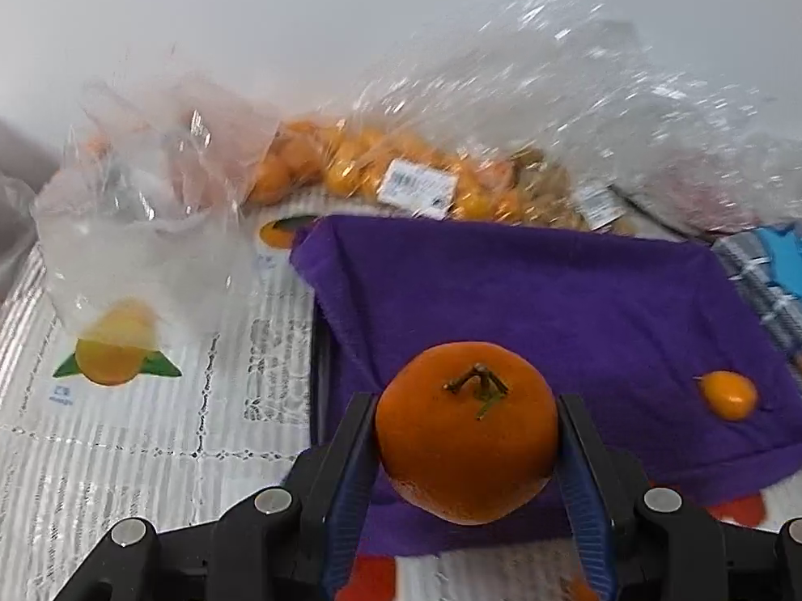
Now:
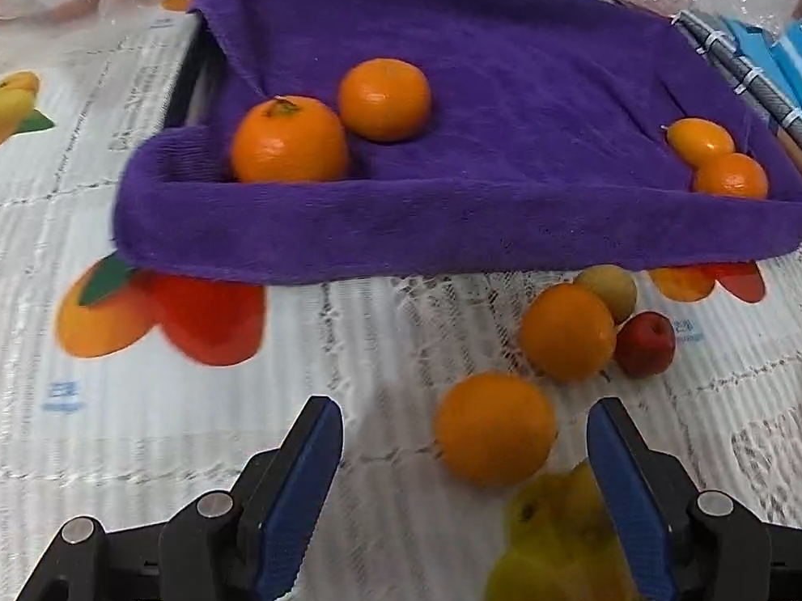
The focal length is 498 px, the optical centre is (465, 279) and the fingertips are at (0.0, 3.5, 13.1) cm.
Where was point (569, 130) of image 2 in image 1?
[619, 395]
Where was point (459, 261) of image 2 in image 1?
[533, 531]
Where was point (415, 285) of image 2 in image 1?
[502, 551]
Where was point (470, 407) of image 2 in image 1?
out of view
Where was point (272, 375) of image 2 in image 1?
out of view
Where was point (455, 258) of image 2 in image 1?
[530, 529]
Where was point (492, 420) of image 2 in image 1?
out of view
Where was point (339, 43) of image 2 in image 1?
[427, 308]
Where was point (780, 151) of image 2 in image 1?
[797, 383]
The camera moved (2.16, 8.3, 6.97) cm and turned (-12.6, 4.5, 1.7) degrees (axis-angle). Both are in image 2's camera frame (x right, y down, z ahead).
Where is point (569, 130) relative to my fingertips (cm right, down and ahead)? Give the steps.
In image 1: (619, 395)
Lens distortion: too large to triangulate
Estimated depth ~ 25.2 cm
Right of the camera ~ 5.5 cm
Down from the camera ~ -7.9 cm
From the fingertips = (right, down, depth) - fingertips = (5.5, -7.9, 25.2) - (0.0, 3.5, 13.1) = (5.5, -11.4, 12.1) cm
Would the fingertips close on that exact spot? no
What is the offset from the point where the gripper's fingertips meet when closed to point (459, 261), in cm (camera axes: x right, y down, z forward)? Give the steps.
In image 1: (533, 531)
Lens distortion: too large to triangulate
Estimated depth ~ 18.0 cm
Right of the camera = (x - centre x) * depth / focal length = (459 - 465) * 18.0 / 498 = -0.2 cm
Down from the camera = (y - centre y) * depth / focal length = (261 - 279) * 18.0 / 498 = -0.7 cm
From the fingertips = (right, down, depth) - fingertips = (-0.2, -0.7, 18.0) - (0.0, 3.5, 13.1) = (-0.2, -4.2, 4.9) cm
Would the fingertips close on that exact spot? no
